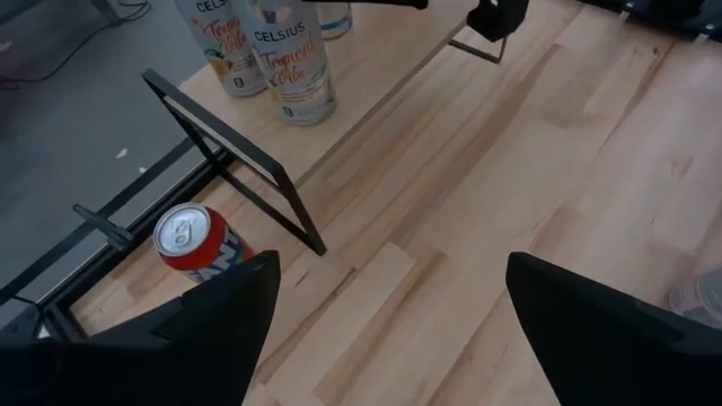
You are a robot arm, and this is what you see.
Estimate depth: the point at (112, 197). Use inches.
62.6 inches.

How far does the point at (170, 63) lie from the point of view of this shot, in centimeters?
200.6 centimeters.

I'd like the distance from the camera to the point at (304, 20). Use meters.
0.263 meters.

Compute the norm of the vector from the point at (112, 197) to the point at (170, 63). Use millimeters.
862 millimeters.

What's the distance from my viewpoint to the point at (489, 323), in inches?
14.8 inches.

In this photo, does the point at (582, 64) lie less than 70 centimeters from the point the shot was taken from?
Yes.

